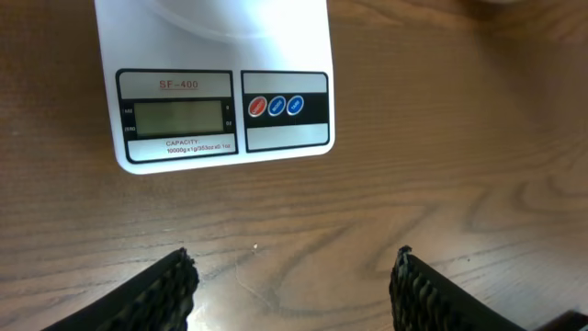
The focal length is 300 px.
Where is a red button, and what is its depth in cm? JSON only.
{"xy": [258, 105], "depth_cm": 20.7}
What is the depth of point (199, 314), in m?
0.208
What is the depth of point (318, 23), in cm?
22.2
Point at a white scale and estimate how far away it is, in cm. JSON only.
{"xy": [217, 64], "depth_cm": 19.2}
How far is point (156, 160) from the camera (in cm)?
18.3
